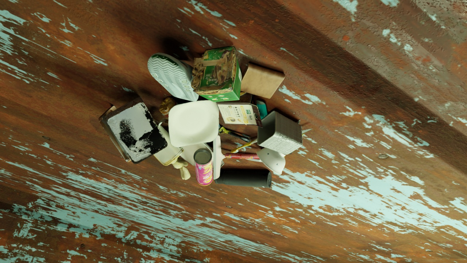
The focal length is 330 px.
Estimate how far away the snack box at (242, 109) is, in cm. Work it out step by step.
Opposite edges: (219, 109), (258, 109)
Actual span parallel to the image plane ≈ 11.7 cm
Span in pixels = 258 − 219 = 39 px
Depth = focal length × actual span ÷ span in pixels = 330 × 11.7 ÷ 39 = 99.0 cm
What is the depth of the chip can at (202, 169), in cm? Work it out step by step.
Opposite edges: (201, 148), (206, 185)
Actual span parallel to the image plane ≈ 14.9 cm
Span in pixels = √((206 − 201)² + (185 − 148)²) = 37 px
Depth = focal length × actual span ÷ span in pixels = 330 × 14.9 ÷ 37 = 132.9 cm
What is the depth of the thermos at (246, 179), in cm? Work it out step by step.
Opposite edges: (214, 179), (271, 181)
Actual span parallel to the image plane ≈ 24.6 cm
Span in pixels = √((271 − 214)² + (181 − 179)²) = 57 px
Depth = focal length × actual span ÷ span in pixels = 330 × 24.6 ÷ 57 = 142.4 cm
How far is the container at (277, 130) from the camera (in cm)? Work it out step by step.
Opposite edges: (257, 133), (302, 133)
Actual span parallel to the image plane ≈ 13.7 cm
Span in pixels = 302 − 257 = 45 px
Depth = focal length × actual span ÷ span in pixels = 330 × 13.7 ÷ 45 = 100.5 cm
